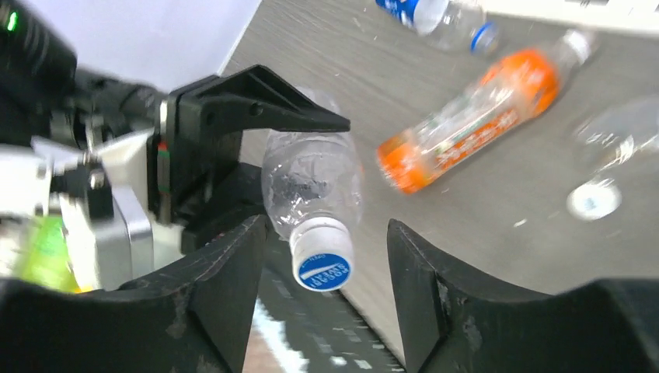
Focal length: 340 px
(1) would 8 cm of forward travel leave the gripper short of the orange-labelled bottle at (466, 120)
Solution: Yep
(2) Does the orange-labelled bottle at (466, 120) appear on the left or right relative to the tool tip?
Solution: right
